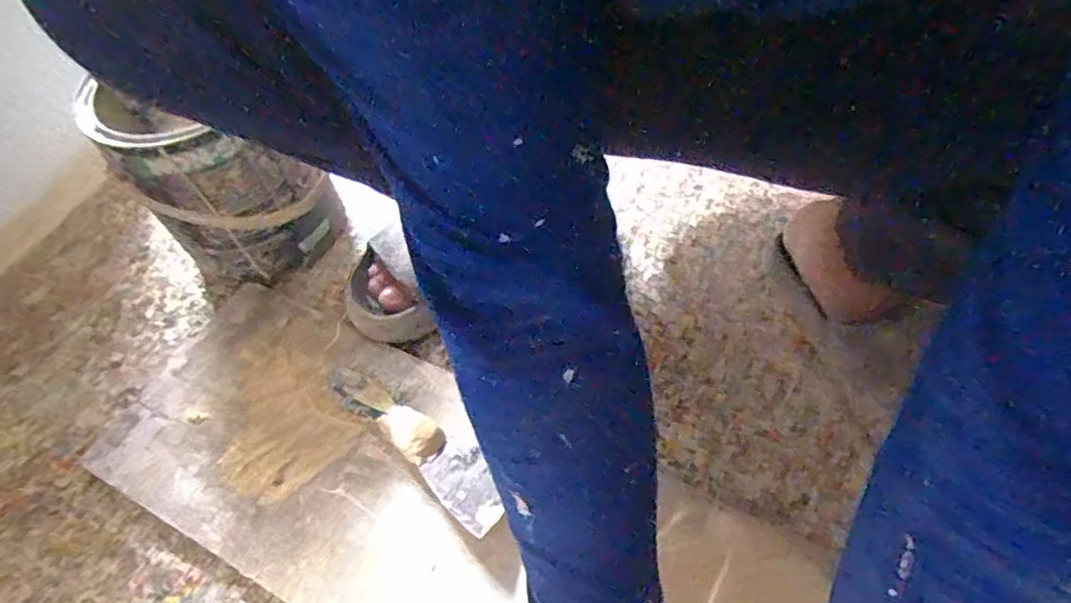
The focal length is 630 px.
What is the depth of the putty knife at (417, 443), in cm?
50.6
